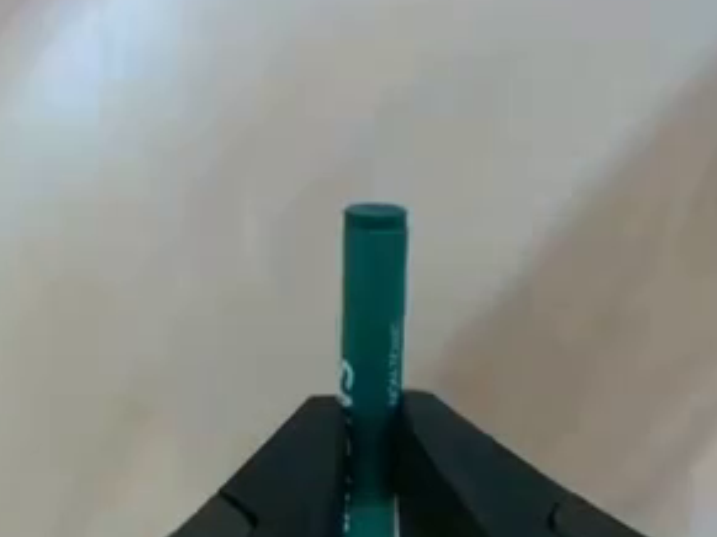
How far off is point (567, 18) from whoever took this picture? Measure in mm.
141 mm
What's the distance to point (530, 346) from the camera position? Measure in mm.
145 mm
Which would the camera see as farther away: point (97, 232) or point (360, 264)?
point (97, 232)
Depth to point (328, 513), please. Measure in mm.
71 mm
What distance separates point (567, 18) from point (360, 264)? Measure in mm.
72 mm
